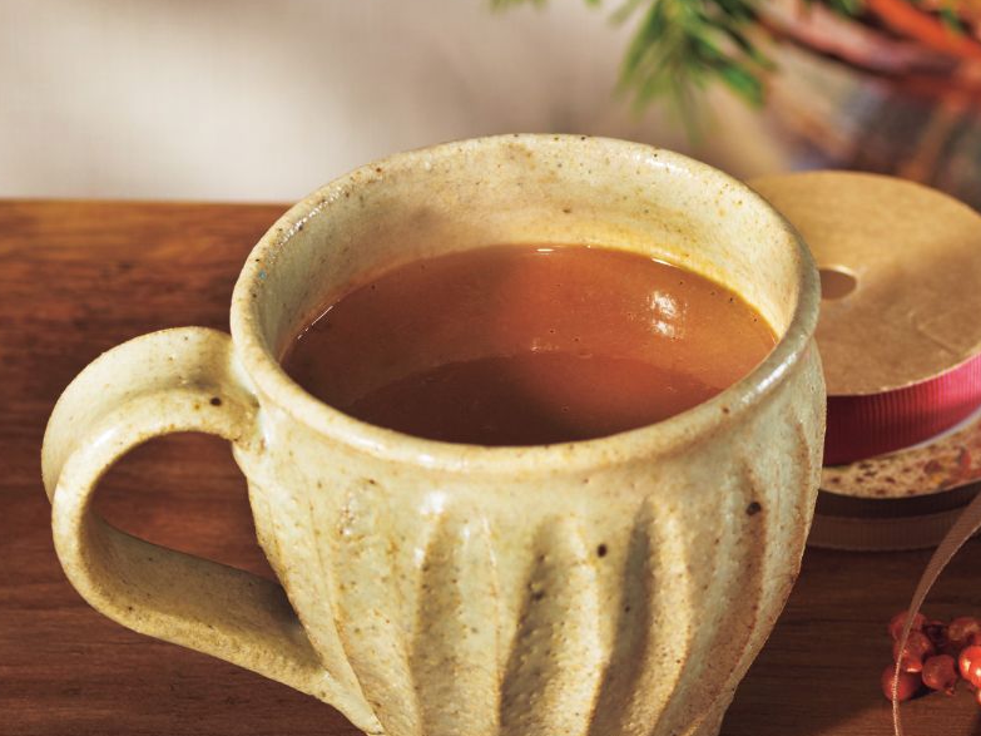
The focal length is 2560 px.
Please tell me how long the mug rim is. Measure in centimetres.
8.5
